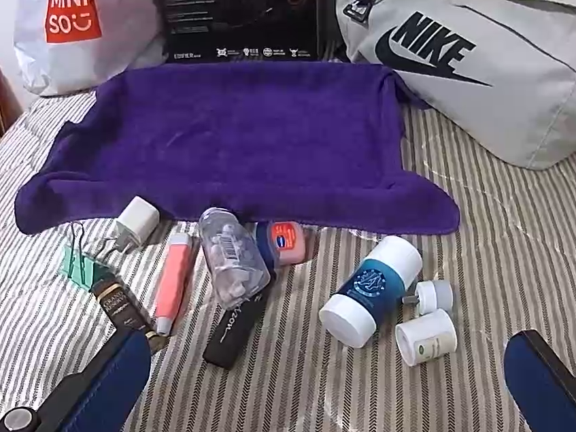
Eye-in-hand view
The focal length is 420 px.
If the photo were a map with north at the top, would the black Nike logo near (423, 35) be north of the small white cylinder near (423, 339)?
yes

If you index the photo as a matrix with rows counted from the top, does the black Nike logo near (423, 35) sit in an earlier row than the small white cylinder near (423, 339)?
yes

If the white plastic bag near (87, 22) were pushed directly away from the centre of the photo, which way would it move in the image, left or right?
left

